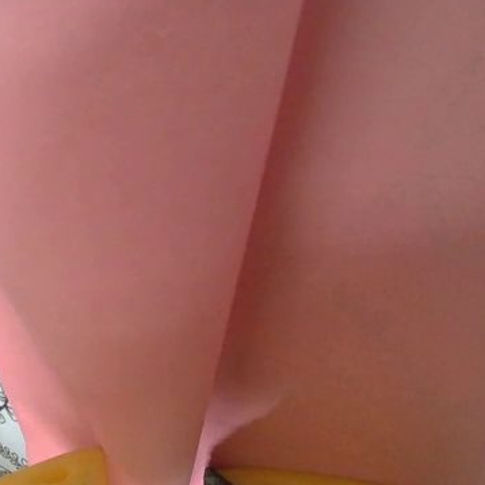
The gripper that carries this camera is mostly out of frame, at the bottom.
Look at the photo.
[INFO] Vertical direction from the tool axis to the pink sheet at pixel x=73, y=146 in wrist view: up
[INFO] lateral correction for the pink sheet at pixel x=73, y=146: left
[INFO] viewer distance to the pink sheet at pixel x=73, y=146: 0.070 m
